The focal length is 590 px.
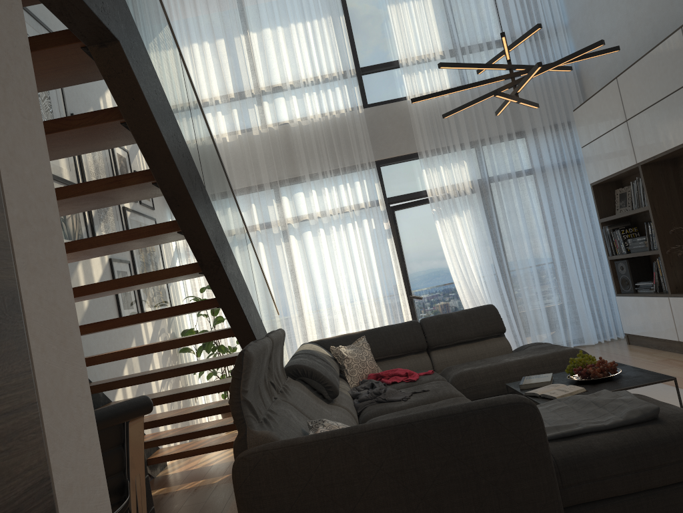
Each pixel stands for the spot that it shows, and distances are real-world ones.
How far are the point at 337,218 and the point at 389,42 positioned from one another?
2.21 m

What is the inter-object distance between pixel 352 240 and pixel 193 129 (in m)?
3.79

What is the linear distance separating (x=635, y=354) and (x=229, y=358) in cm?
395

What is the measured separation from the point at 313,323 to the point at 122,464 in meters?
5.21

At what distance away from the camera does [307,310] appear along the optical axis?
21.3ft

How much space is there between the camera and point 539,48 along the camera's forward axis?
260 inches

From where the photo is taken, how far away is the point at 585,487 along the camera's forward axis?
6.74ft

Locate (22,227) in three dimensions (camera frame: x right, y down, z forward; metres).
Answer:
(-0.38, -0.03, 0.71)

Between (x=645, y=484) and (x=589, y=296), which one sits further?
(x=589, y=296)

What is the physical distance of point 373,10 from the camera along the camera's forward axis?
6.93m

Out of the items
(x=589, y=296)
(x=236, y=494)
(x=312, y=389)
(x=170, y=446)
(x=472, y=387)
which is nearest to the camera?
(x=236, y=494)

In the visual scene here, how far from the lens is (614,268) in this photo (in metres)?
6.10

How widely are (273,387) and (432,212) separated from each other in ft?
13.4

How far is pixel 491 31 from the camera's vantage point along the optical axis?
21.7 feet

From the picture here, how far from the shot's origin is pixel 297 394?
9.85 ft

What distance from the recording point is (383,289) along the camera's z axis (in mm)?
6427

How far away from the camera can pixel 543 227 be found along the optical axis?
258 inches

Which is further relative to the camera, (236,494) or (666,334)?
(666,334)

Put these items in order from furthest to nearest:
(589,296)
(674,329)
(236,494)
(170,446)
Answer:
(589,296) → (674,329) → (170,446) → (236,494)

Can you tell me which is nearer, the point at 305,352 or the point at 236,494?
the point at 236,494

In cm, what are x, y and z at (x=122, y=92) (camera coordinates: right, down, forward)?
(-72, -54, 196)

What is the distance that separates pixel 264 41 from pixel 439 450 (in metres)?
5.82

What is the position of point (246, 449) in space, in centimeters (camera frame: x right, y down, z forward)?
(-33, 68, 207)
